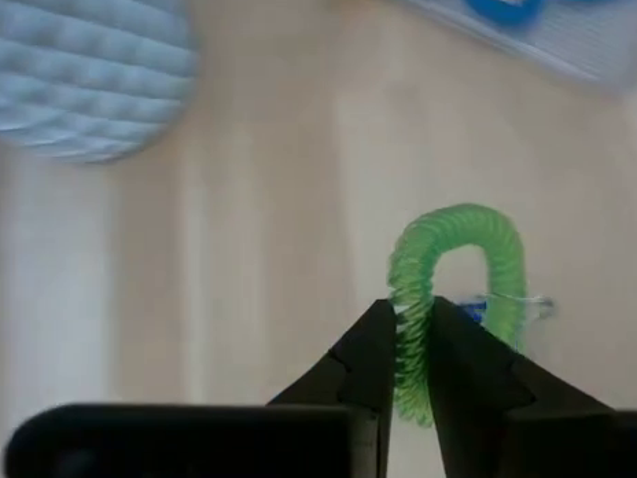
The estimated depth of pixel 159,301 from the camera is 9.8 in.
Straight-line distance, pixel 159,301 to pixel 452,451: 8.0 in.
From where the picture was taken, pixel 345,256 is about 8.7 in away.
